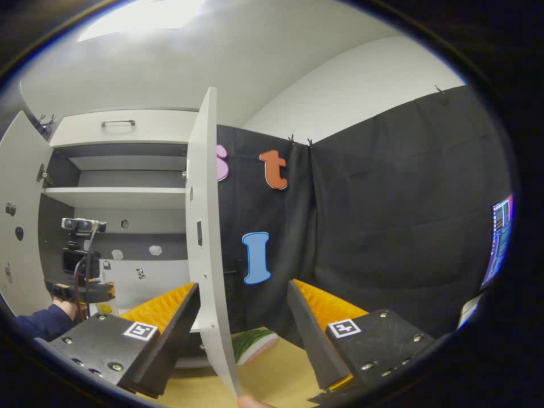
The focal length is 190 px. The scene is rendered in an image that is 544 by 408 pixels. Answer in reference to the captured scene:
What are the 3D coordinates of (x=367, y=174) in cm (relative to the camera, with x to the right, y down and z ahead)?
(49.0, -17.0, 82.7)

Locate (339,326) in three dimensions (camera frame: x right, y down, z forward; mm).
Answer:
(38, 69, 68)

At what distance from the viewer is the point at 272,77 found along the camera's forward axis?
1330 millimetres

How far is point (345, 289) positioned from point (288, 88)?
1.907m

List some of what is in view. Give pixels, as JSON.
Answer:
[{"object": "dark sleeve", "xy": [46, 323]}, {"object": "pale wooden tabletop", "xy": [275, 374]}, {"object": "lit screen", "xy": [499, 237]}]

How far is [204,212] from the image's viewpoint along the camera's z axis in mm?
221

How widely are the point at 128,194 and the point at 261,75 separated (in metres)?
1.635

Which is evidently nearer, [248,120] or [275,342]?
[275,342]

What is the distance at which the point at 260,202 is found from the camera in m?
0.951

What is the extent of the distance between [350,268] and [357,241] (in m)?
0.161

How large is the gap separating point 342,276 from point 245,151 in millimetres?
926

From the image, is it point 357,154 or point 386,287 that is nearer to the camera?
point 386,287

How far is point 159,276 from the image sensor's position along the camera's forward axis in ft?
1.896

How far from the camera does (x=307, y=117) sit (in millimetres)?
1261

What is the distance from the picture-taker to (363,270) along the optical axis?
764 mm

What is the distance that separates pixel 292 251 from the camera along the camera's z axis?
96.0cm

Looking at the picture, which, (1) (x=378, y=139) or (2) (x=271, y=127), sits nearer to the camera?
(1) (x=378, y=139)

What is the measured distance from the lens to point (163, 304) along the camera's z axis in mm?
90
